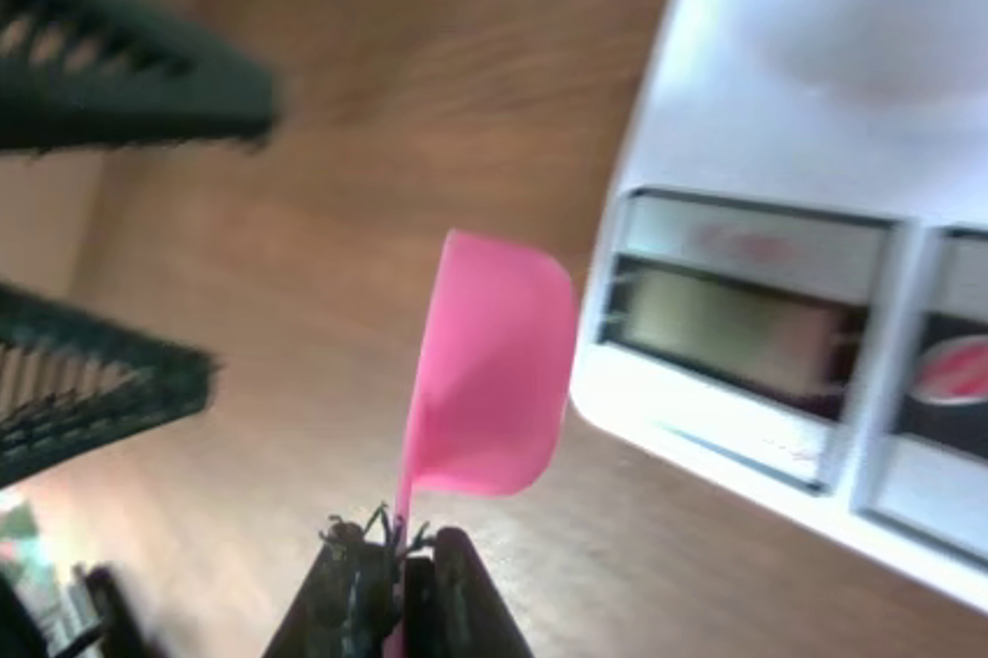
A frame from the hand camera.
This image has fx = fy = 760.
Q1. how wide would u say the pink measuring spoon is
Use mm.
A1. 23 mm

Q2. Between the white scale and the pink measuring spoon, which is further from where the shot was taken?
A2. The white scale

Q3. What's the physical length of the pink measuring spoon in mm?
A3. 41 mm

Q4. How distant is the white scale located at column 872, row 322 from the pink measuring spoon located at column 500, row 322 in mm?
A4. 79 mm

